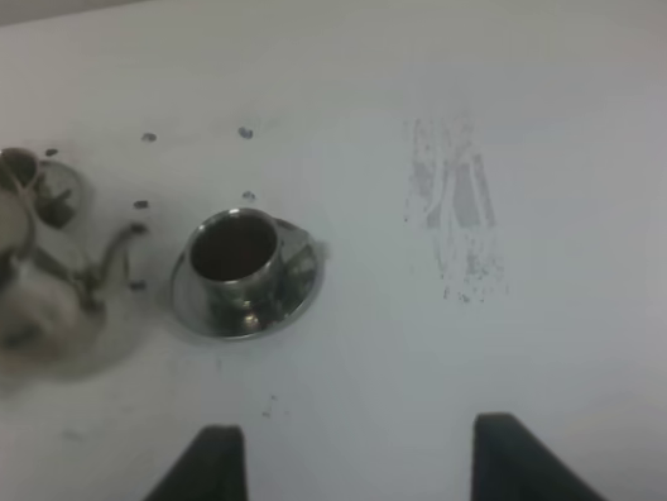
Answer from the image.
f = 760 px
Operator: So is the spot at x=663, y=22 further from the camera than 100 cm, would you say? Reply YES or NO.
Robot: NO
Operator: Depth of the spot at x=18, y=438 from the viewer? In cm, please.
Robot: 42.5 cm
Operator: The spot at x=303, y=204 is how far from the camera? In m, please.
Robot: 0.510 m
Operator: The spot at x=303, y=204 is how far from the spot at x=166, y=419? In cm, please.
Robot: 17.0 cm
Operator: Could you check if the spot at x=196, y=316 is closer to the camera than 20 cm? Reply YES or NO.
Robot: NO
